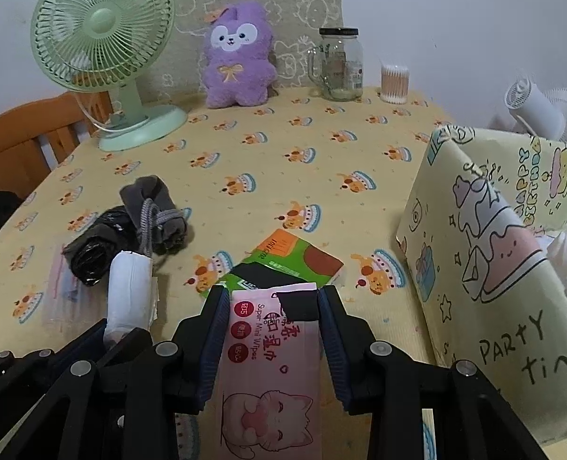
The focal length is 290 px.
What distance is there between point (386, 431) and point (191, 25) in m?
0.685

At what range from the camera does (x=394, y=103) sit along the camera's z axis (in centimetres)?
49.0

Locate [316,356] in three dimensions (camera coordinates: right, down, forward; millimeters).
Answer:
(13, 49, 106)

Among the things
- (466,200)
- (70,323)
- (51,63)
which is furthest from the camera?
(51,63)

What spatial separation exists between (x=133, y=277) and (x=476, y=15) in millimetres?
832

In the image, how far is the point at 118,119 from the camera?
0.448m

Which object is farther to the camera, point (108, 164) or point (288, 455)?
point (108, 164)

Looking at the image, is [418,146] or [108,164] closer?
[418,146]

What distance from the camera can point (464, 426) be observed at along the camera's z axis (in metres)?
0.046

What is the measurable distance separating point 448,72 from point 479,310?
2.290 feet

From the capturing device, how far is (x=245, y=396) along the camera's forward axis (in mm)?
97

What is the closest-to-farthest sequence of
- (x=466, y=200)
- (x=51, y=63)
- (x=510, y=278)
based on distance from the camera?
(x=510, y=278) < (x=466, y=200) < (x=51, y=63)

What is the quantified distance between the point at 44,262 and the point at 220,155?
0.804 feet

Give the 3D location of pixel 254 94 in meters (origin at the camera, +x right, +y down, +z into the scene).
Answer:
(-0.052, -0.248, 0.490)

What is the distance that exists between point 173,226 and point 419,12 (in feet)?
2.197

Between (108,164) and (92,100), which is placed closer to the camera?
(108,164)

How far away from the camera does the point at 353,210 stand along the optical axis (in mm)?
248

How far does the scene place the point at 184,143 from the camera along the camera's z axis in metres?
0.394

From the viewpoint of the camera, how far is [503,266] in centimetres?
8.0

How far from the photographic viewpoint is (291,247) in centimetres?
18.7

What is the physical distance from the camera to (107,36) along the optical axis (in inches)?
10.53

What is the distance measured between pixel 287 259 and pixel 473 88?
0.734 meters

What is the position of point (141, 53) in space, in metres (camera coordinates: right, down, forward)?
(-0.204, -0.255, 0.326)
